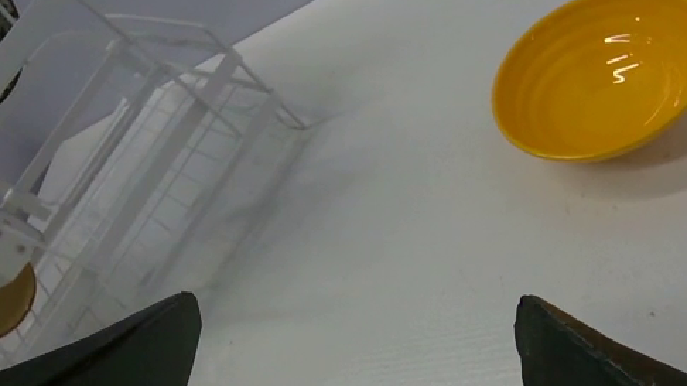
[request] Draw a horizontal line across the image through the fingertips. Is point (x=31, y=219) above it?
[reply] Yes
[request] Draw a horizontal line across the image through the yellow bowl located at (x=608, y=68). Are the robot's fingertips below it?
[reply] Yes
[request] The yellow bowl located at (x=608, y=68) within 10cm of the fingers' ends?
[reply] No
